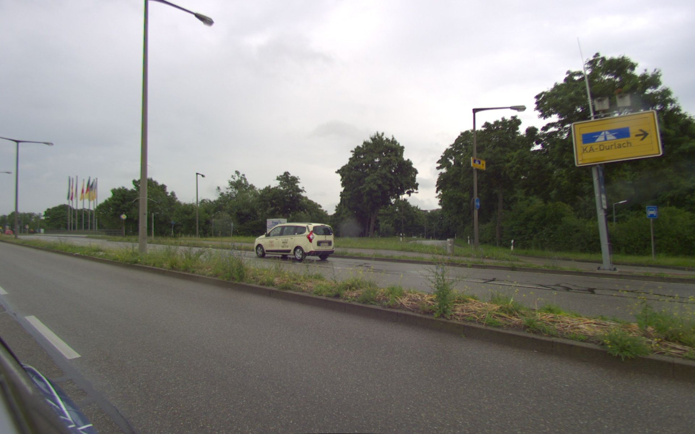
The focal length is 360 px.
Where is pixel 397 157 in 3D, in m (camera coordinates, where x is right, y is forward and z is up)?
(6.96, 45.61, 7.20)

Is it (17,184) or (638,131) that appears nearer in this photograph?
(638,131)

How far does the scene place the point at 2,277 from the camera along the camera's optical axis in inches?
449

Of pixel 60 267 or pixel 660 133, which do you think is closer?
pixel 660 133

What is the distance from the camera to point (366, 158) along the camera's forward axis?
156ft

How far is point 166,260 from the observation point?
481 inches

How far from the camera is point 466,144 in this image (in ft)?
142

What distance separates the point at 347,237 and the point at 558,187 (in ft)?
65.6

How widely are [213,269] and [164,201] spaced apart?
54.7 metres

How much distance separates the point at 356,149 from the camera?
164 feet

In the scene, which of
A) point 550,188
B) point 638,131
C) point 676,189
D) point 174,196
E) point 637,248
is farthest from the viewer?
point 174,196

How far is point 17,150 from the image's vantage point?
36.3m

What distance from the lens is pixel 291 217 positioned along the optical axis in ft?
208

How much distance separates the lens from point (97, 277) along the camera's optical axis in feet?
36.2

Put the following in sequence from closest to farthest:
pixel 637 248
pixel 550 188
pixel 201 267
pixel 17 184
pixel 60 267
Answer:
pixel 201 267
pixel 60 267
pixel 637 248
pixel 550 188
pixel 17 184

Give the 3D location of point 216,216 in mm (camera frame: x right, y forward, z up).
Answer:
(-23264, 66917, -62)

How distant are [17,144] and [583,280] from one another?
4808 centimetres

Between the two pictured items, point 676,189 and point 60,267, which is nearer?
point 60,267

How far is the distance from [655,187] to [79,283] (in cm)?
4355

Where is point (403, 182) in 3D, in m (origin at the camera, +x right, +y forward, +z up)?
(7.68, 44.94, 4.01)

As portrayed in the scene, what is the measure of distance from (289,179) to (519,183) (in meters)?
31.9

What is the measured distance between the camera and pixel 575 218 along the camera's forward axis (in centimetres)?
2690

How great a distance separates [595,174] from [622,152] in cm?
1312
